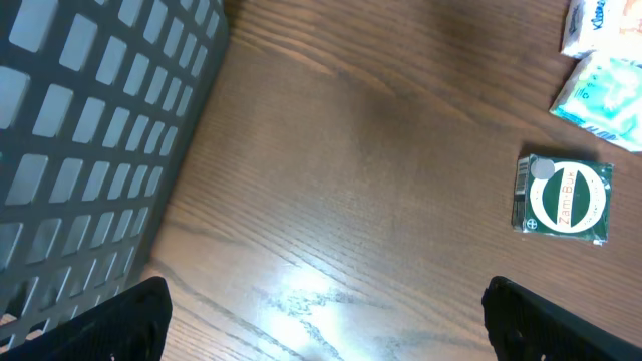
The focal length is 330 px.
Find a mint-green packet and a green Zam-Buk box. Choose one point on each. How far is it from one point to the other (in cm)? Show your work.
Mint-green packet: pixel (598, 103), depth ~ 25.2 cm
Green Zam-Buk box: pixel (563, 187), depth ~ 25.6 cm
Difference across the image ~ 7.0 cm
Depth difference = 25.6 - 25.2 = 0.4 cm
Distance = sqrt(difference across the image**2 + depth difference**2) = sqrt(7.0**2 + 0.4**2) = 7.0 cm
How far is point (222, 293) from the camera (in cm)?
31.4
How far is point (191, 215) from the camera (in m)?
0.32
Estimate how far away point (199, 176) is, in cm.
32.3
